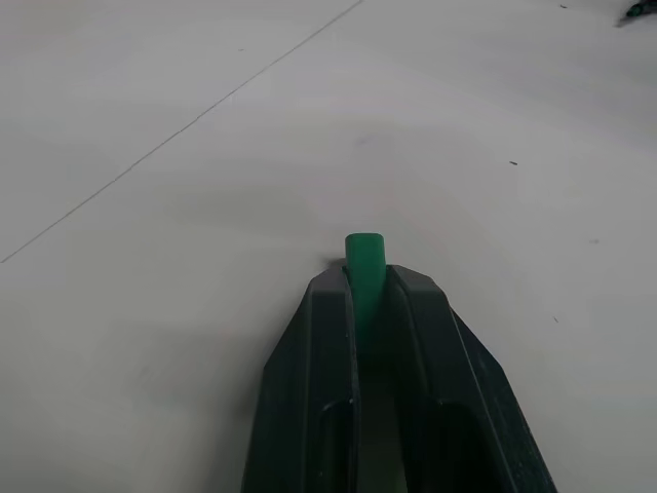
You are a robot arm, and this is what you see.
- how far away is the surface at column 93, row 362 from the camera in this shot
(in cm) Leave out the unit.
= 9
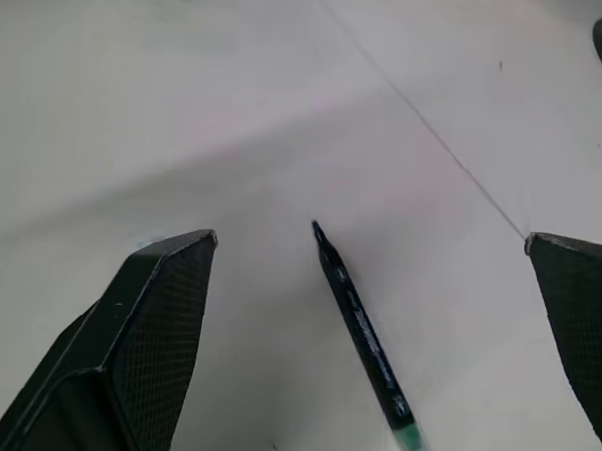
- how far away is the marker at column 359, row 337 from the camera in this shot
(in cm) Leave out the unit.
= 22
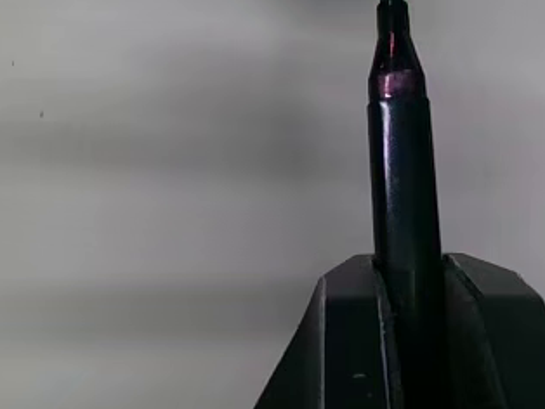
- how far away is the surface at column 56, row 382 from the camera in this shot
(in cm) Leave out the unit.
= 16
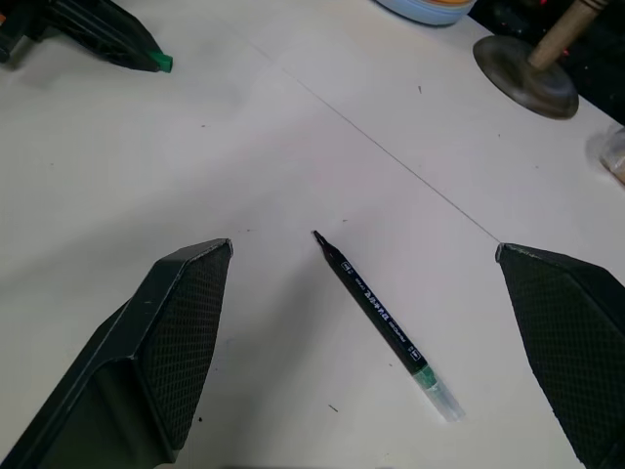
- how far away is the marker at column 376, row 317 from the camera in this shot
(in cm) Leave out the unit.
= 23
